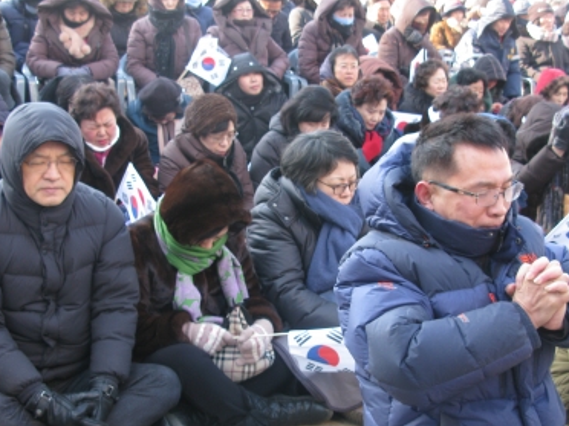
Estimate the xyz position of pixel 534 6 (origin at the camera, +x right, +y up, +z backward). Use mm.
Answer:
(4573, 3771, -14657)

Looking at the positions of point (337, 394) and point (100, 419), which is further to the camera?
point (337, 394)

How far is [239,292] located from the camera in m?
3.93

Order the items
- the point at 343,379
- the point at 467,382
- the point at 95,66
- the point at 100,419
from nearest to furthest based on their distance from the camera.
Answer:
the point at 467,382 → the point at 100,419 → the point at 343,379 → the point at 95,66

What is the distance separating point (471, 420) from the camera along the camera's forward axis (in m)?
2.13

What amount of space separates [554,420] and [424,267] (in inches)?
23.4

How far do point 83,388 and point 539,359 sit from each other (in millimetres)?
1990

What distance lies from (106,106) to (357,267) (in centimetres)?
316

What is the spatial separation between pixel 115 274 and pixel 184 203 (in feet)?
1.42

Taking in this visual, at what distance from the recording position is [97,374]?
3357mm

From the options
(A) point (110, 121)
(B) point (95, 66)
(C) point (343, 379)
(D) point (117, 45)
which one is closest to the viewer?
(C) point (343, 379)

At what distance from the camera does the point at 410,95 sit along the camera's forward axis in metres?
7.46

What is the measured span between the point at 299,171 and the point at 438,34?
7.35 metres

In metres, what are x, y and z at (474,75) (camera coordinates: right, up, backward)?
(1.78, 1.28, -7.49)

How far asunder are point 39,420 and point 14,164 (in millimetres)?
1025

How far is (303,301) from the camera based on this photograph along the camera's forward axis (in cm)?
408

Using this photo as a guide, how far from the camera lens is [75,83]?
19.1 feet

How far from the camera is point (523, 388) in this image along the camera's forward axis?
7.12 feet

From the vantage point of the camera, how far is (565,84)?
24.5ft

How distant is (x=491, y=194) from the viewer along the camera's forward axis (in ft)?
7.32

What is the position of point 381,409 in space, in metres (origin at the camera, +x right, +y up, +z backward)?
(0.28, -0.57, -2.26)

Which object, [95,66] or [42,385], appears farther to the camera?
[95,66]

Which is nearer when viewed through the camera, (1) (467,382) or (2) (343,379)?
(1) (467,382)
